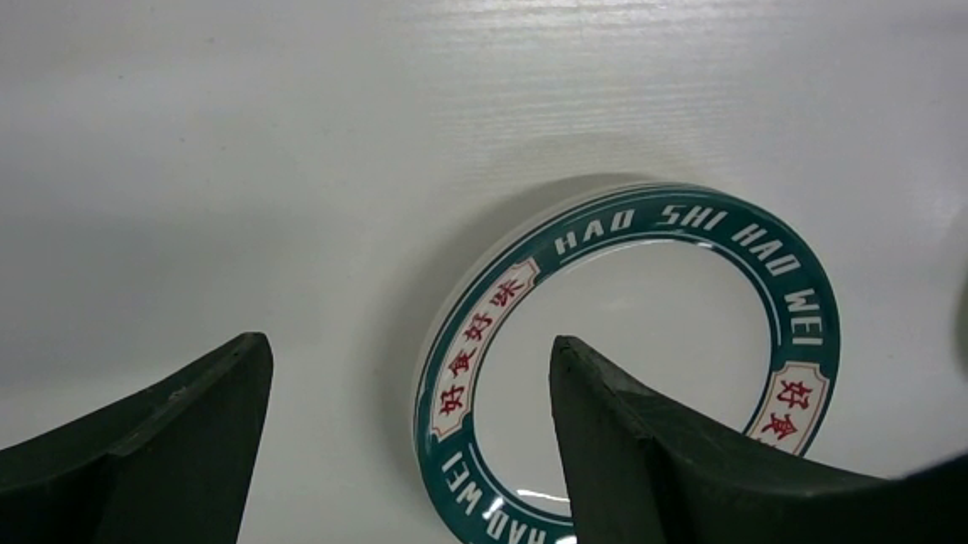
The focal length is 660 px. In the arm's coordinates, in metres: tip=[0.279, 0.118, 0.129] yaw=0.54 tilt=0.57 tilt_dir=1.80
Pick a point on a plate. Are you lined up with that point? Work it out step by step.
Plate: pixel (685, 282)
Spot straight below the gripper: (360, 218)
Gap right in the picture ≈ 0.140 m
Gap up in the picture ≈ -0.035 m
Picture right, in the arm's axes = (cos(yaw), sin(yaw)) = (cos(0.54), sin(0.54)) = (0.858, 0.514)
Picture up, in the arm's axes = (-sin(yaw), cos(yaw)) = (-0.514, 0.858)
Move = gap right × picture right + gap up × picture up = 0.140 × (0.858, 0.514) + (-0.035) × (-0.514, 0.858) = (0.138, 0.042) m
Goal = tip + move = (0.279, 0.118) + (0.138, 0.042) = (0.417, 0.160) m
Distance to move = √(0.138² + 0.042²) = 0.144 m
Lined up (within 0.02 m)? 0.144 ≥ 0.02, so no
